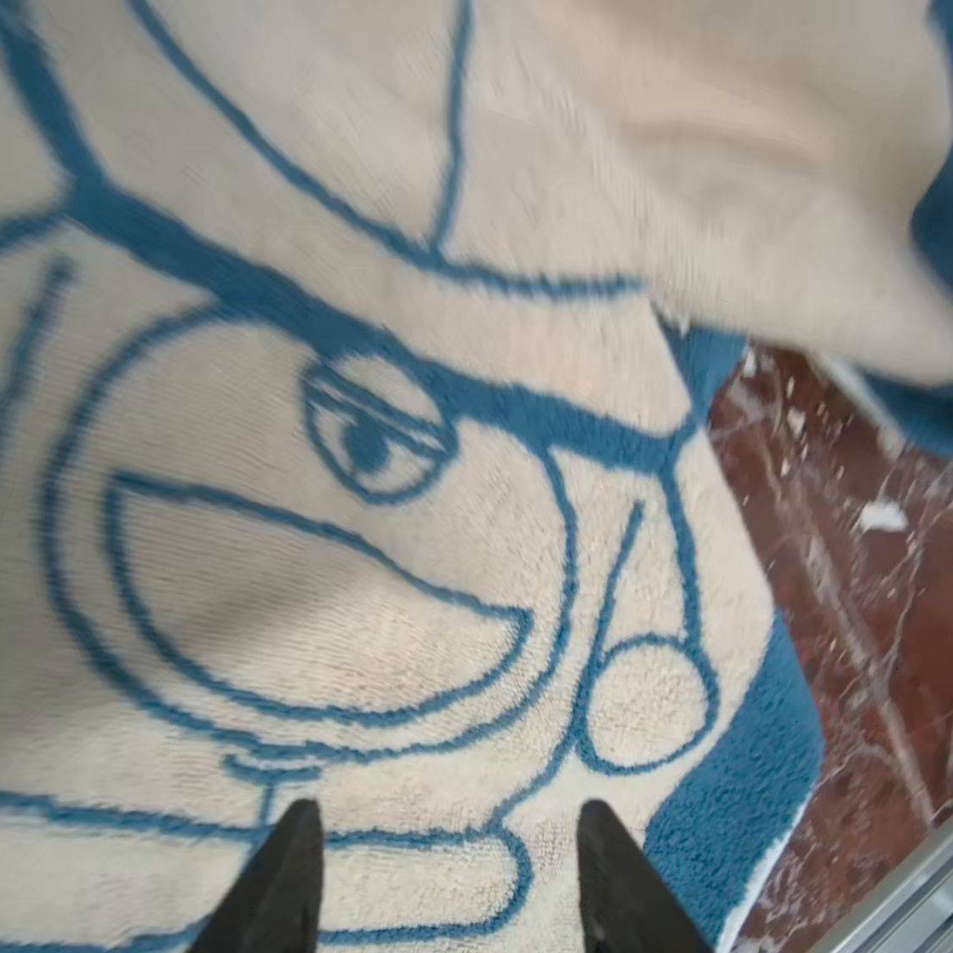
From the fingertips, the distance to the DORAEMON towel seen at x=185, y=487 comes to 9.2 centimetres.
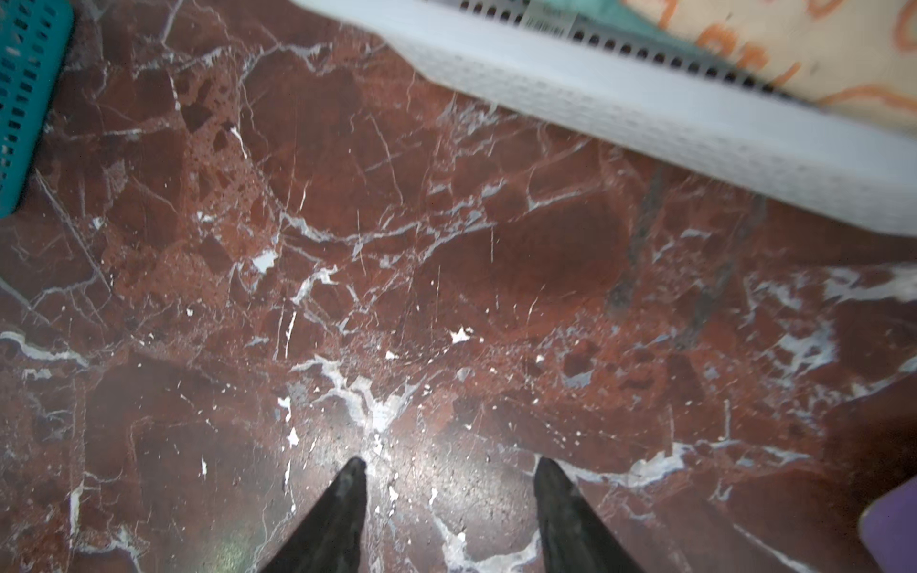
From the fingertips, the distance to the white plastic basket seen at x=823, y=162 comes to 13.2 centimetres.
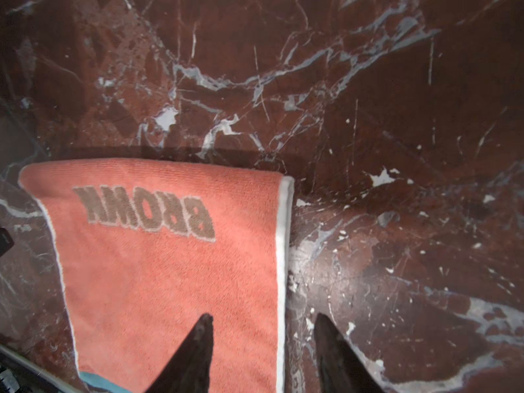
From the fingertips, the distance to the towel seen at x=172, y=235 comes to 11.9 centimetres.
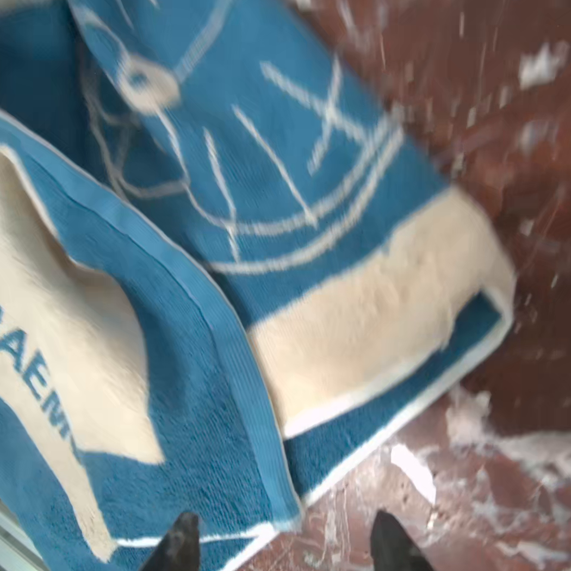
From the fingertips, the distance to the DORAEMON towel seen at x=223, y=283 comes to 10.6 centimetres.
